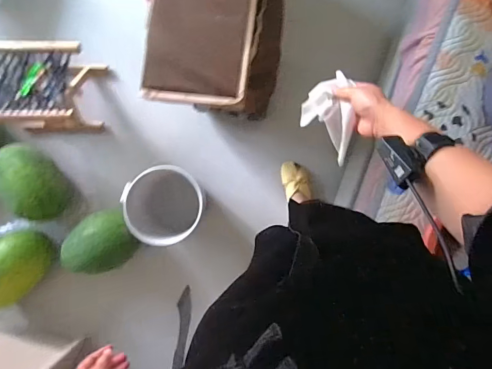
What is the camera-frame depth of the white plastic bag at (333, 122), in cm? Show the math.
Opposite edges: (338, 70), (339, 166)
True size across the line of sight ≈ 16.3 cm
Size in pixels = sqrt((339 - 338)^2 + (166 - 70)^2) = 96 px
Focal length ≈ 370 px
Distance = focal length * true size / size in pixels = 370 * 16.3 / 96 = 62.8 cm
